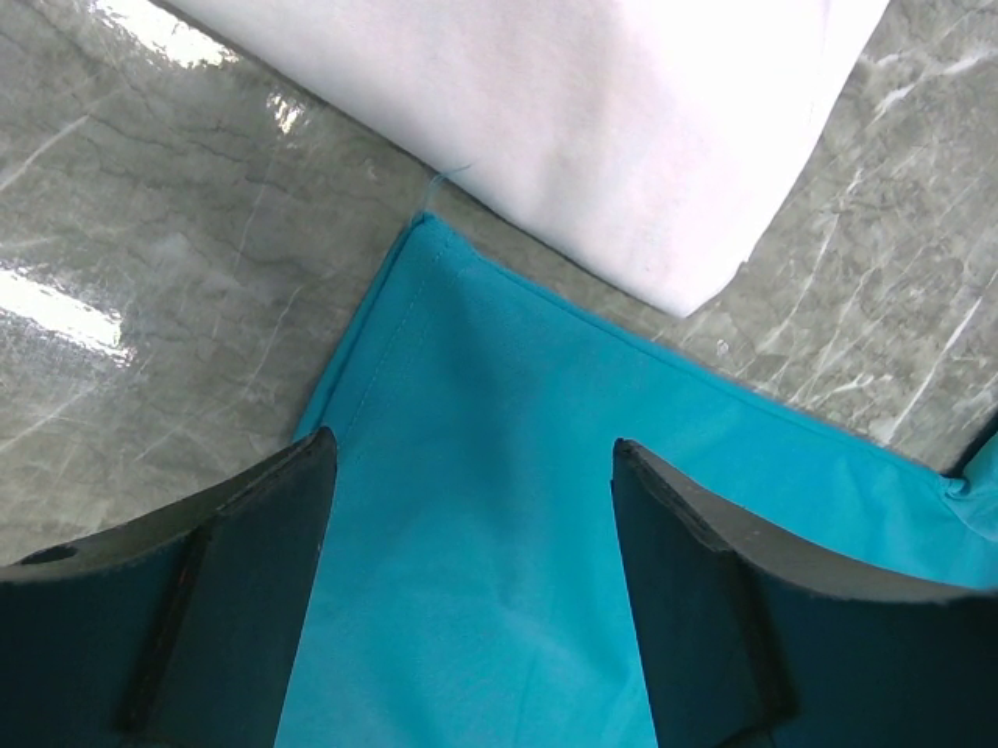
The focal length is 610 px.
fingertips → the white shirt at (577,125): 0.097 m
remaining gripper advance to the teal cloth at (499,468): 0.041 m
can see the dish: No
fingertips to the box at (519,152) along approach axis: No box in view
